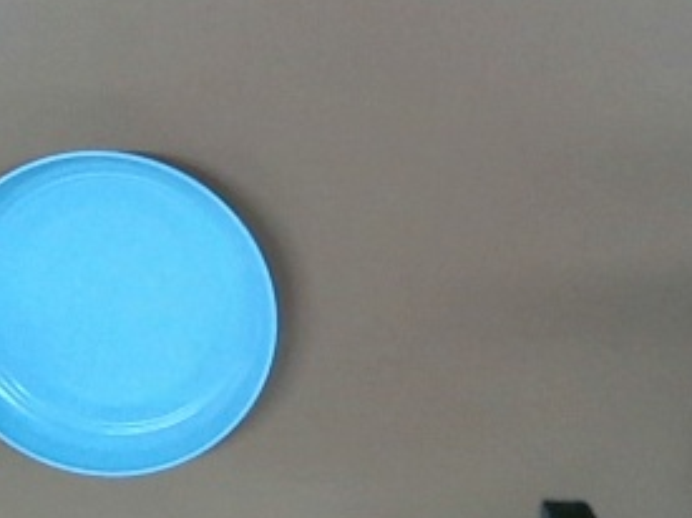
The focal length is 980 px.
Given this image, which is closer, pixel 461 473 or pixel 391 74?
pixel 391 74

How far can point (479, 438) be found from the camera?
2.008 feet

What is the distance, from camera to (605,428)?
24.05 inches

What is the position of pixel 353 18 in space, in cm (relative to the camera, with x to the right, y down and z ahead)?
(0.4, -13.4, 53.1)

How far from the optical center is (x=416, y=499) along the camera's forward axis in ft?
2.048

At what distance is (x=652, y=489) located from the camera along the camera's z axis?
24.58 inches

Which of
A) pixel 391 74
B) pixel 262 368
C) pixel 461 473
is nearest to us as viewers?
pixel 391 74

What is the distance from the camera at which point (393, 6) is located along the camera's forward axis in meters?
0.529

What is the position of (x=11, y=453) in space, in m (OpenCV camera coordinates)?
(-0.208, 0.120, 0.611)

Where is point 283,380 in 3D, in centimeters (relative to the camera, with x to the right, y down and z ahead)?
(-3.8, 7.3, 59.9)

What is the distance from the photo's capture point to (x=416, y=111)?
0.548 m

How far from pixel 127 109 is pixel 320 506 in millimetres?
274

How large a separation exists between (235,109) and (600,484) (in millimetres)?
323

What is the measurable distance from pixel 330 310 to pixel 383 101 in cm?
12.9

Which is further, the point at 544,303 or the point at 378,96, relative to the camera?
the point at 544,303

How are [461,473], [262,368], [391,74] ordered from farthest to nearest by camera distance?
[461,473] > [262,368] > [391,74]

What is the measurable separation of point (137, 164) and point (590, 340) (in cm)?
28.7

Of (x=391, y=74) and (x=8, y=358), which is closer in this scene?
(x=391, y=74)

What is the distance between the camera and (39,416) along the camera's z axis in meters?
0.597

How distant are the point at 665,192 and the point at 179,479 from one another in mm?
341

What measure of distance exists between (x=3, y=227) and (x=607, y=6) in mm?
366

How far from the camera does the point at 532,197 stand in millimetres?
565

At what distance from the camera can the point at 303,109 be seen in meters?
0.547
